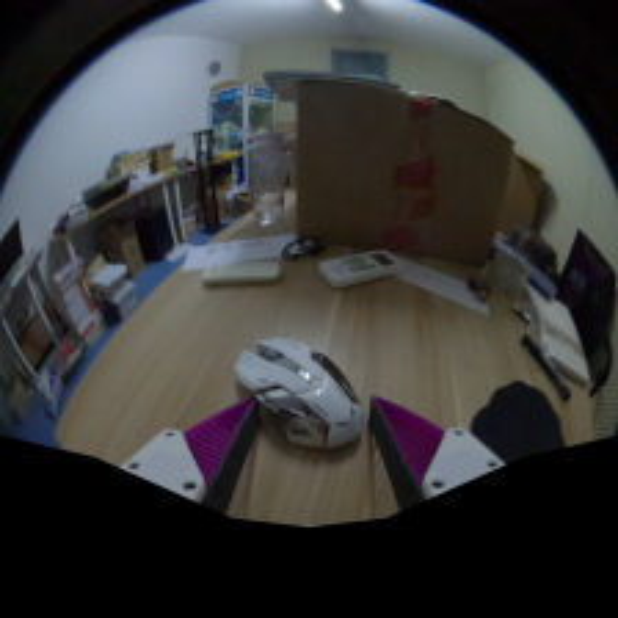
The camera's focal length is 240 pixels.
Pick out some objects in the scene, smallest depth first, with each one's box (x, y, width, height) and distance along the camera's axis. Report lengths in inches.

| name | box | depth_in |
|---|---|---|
| cardboard box | [295, 80, 218, 185] | 13.1 |
| white remote control | [201, 259, 80, 28] | 13.7 |
| white paper sheet | [400, 259, 88, 58] | 13.8 |
| white remote control | [317, 251, 83, 36] | 14.0 |
| white paper sheet | [182, 235, 113, 35] | 16.9 |
| clear plastic bottle | [248, 132, 42, 94] | 17.1 |
| white paper sheet | [91, 262, 36, 28] | 45.8 |
| cardboard box | [97, 221, 46, 55] | 57.0 |
| cardboard box | [149, 143, 25, 31] | 66.0 |

